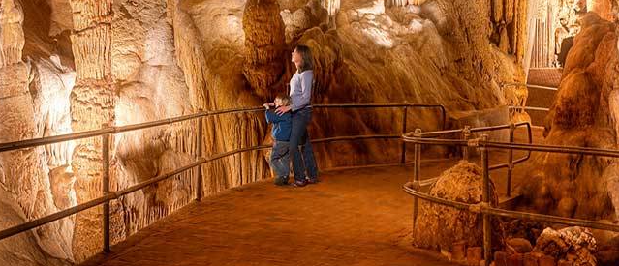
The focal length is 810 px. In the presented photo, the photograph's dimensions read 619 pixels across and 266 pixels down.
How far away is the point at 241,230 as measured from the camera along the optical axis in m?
7.11

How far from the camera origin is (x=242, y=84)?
604 inches

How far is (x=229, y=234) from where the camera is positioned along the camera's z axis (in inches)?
273

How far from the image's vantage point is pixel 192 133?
16466 millimetres

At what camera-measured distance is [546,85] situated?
23.7 meters

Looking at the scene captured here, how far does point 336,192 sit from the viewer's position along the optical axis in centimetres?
932

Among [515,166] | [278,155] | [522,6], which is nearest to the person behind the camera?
[278,155]

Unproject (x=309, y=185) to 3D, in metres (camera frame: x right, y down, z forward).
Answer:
(0.00, 0.63, 9.76)

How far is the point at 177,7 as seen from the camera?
55.6 feet

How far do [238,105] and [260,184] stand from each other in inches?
225

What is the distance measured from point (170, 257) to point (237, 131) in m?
9.07

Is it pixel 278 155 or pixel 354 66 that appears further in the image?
pixel 354 66

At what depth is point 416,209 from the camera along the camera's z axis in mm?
7041

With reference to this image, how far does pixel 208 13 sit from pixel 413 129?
5.02m

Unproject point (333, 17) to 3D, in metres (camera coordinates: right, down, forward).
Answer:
(0.59, -2.80, 19.59)

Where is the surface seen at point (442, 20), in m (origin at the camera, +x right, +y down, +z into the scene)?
(3.63, -3.08, 22.20)

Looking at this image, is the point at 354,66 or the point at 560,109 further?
the point at 354,66

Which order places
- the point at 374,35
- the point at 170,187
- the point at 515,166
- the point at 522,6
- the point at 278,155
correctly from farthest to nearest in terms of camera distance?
1. the point at 522,6
2. the point at 374,35
3. the point at 170,187
4. the point at 515,166
5. the point at 278,155

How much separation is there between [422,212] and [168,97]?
10.8m

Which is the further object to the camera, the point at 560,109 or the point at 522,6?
the point at 522,6

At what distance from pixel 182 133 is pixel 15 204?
3.57 m

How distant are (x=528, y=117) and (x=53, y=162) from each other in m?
12.5

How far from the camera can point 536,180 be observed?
11001 millimetres
